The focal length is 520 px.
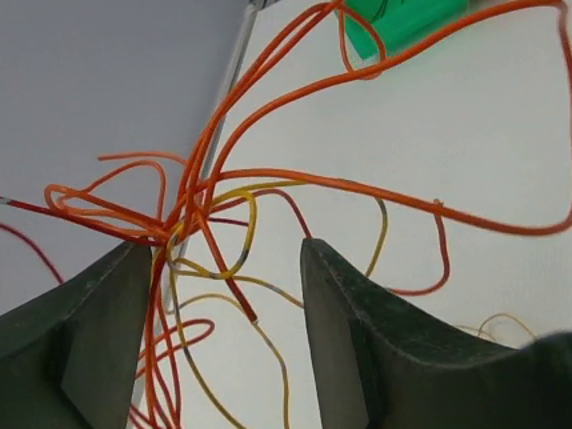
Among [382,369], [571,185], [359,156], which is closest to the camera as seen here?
[382,369]

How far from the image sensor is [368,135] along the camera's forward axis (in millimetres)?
545

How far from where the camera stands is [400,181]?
1.616 feet

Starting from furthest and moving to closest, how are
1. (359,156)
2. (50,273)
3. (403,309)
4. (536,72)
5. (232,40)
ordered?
(232,40) → (50,273) → (359,156) → (536,72) → (403,309)

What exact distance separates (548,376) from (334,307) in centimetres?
6.1

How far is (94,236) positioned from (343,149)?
0.32 metres

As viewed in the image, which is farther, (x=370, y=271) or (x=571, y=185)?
(x=370, y=271)

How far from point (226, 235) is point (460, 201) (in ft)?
0.97

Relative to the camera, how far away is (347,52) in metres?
0.62

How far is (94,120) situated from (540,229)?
0.51 meters

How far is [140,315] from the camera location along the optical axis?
12.9 centimetres

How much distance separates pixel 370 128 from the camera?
54.7 centimetres

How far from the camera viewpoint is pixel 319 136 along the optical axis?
0.60 meters

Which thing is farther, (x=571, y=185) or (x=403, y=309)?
(x=571, y=185)

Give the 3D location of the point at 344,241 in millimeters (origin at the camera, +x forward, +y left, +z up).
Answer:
(510, -55, -26)

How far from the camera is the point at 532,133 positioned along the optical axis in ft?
1.39

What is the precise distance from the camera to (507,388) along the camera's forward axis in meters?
0.04

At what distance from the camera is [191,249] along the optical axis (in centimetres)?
67.6

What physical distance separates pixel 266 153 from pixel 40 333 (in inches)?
22.87

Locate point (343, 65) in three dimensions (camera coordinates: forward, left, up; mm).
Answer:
(621, -68, 177)

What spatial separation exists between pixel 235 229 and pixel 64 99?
265 mm

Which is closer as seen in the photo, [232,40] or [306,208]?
[306,208]

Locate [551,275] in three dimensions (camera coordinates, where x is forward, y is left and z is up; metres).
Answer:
(0.374, -0.182, -0.041)
